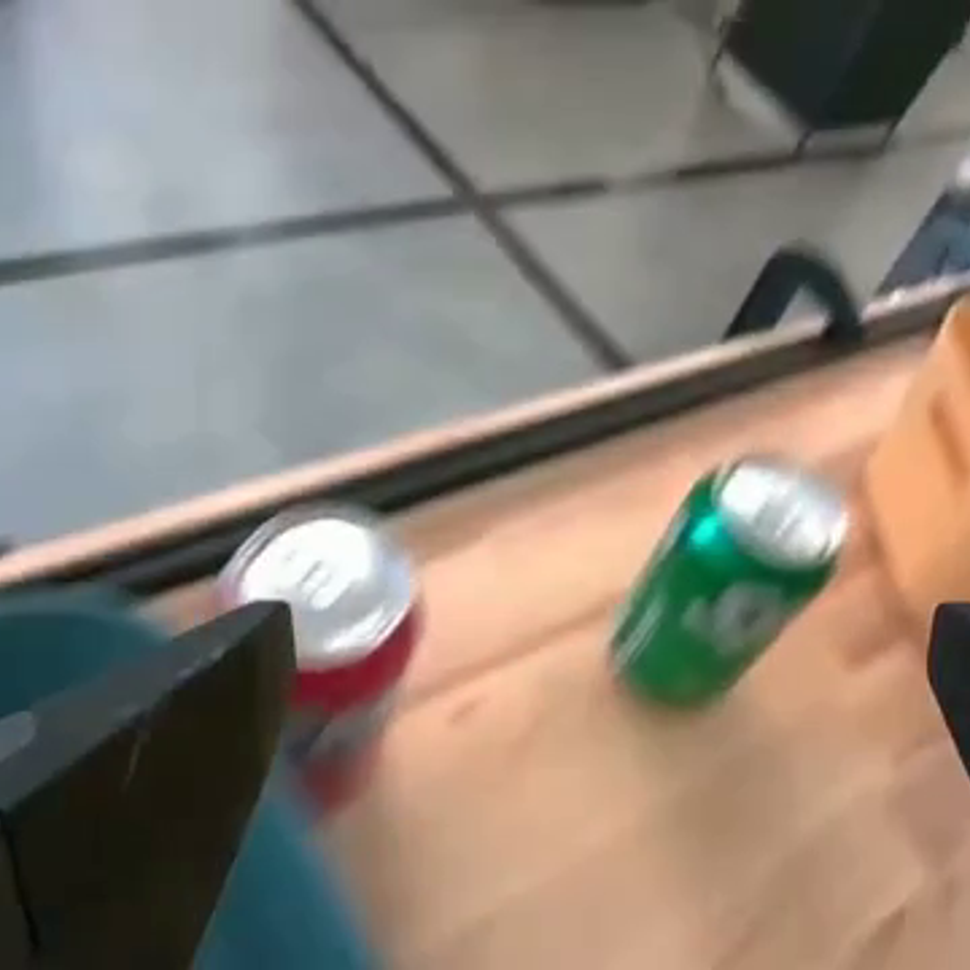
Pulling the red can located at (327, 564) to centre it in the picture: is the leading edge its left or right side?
right

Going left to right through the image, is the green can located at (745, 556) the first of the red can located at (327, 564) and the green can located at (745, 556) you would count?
no

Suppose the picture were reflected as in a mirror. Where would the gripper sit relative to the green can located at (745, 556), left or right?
right

